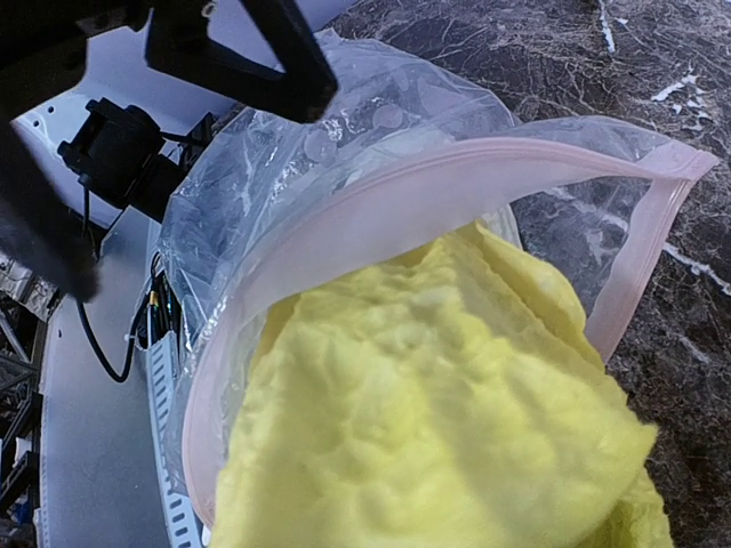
Work out which of the point at (525, 95) and the point at (181, 53) is closer to the camera.
1. the point at (525, 95)
2. the point at (181, 53)
2. the point at (181, 53)

Depth reading at the point at (418, 49)?
1. 178 mm
2. 303 mm
2. 303 mm

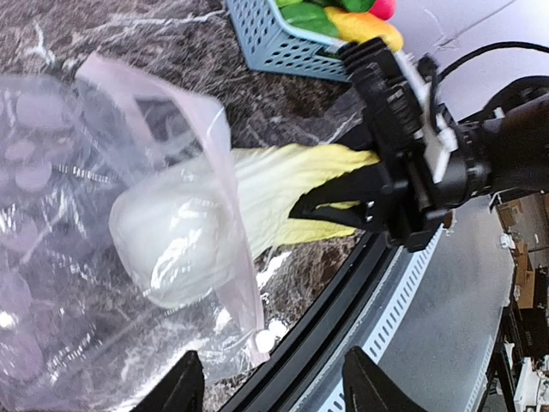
Work out which of the point at (162, 276) and the point at (321, 178) is closer to the camera.
1. the point at (162, 276)
2. the point at (321, 178)
1. the point at (162, 276)

Depth reading at the point at (183, 175)?
1. 149 mm
2. 217 mm
1. 149 mm

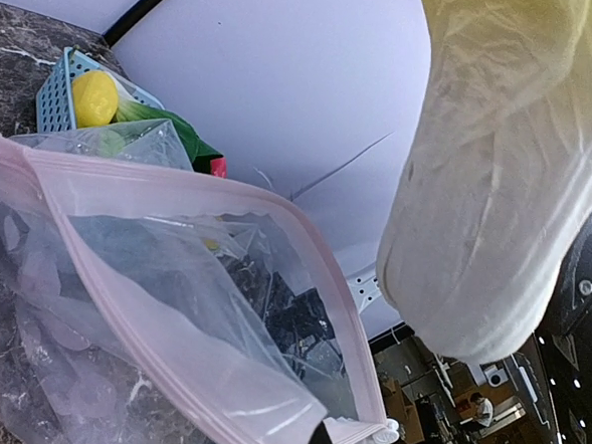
Work out which of the point at (28, 48) and the point at (432, 105) is closer to the camera.
1. the point at (432, 105)
2. the point at (28, 48)
1. the point at (432, 105)

Depth reading at the point at (413, 412)?
1. 9639 mm
2. 2998 mm
3. 5375 mm
2. 2998 mm

